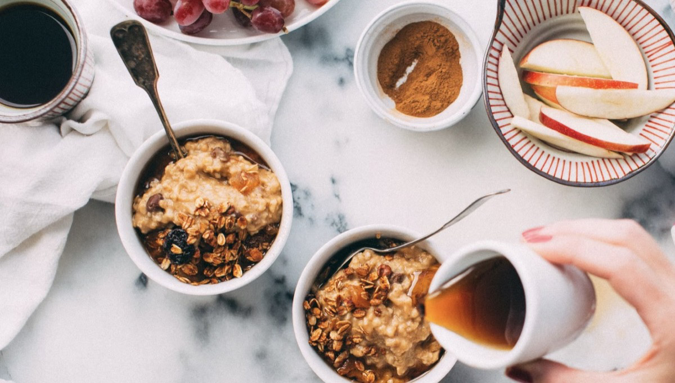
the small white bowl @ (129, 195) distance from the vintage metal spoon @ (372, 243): 0.16 m
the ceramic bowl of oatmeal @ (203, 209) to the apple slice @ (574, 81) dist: 0.25 m
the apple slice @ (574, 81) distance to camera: 0.62 m
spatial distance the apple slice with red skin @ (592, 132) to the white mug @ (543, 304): 0.19 m
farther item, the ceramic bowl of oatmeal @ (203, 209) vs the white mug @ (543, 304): The ceramic bowl of oatmeal
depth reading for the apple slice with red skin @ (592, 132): 0.62 m
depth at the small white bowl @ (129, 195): 0.60 m
